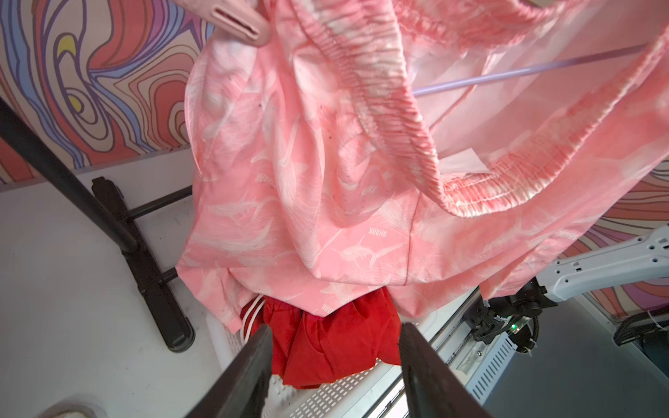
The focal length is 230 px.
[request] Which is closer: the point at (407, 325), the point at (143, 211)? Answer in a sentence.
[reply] Weighing the point at (407, 325) against the point at (143, 211) for camera distance, the nearer is the point at (407, 325).
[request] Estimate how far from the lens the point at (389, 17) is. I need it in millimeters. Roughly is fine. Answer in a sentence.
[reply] From the lens, the point at (389, 17) is about 100 mm away.
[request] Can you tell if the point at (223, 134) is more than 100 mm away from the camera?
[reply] Yes.
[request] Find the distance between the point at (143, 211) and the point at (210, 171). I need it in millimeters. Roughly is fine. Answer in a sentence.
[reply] From the point at (143, 211) to the point at (210, 171) it is 449 mm.
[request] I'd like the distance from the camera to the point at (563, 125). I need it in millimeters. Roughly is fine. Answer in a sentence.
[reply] The distance between the lens and the point at (563, 125) is 176 mm.
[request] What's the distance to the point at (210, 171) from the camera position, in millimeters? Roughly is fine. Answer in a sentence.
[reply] The distance between the lens and the point at (210, 171) is 171 mm.
